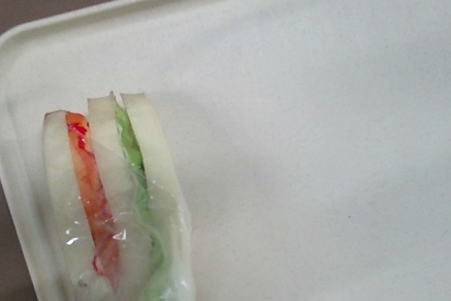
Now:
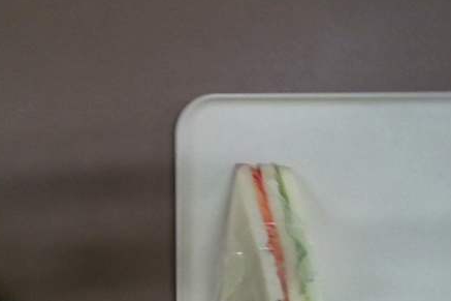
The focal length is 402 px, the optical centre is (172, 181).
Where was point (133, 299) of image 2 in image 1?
out of view
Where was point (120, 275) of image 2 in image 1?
out of view
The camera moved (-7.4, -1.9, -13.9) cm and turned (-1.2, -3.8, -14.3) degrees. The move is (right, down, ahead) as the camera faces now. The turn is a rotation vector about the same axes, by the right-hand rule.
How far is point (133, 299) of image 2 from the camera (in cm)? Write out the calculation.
In image 1: out of view, so can't triangulate
Depth ≈ 38.0 cm
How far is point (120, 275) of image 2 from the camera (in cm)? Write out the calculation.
In image 1: out of view, so can't triangulate
Depth ≈ 37.7 cm
